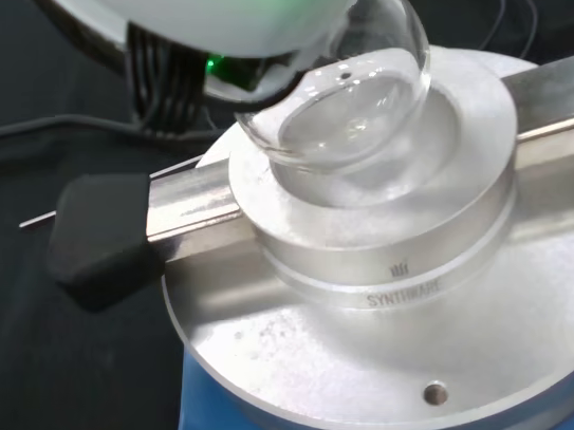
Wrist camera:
Looking at the black-tipped handle, how wide is it? A rough figure will do. 28 mm
What's the camera's distance to the black-tipped handle? A rough figure will do. 181 mm
